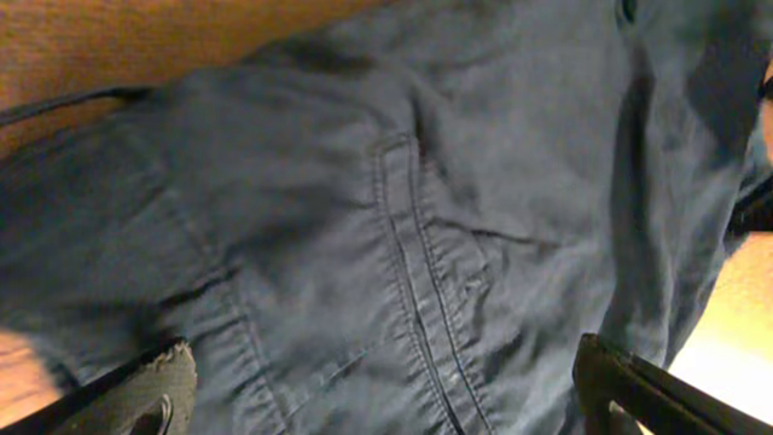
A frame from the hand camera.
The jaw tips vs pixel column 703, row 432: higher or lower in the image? higher
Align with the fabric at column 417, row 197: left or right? right
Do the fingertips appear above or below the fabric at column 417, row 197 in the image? below
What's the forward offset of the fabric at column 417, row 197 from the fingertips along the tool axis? 0.080 metres
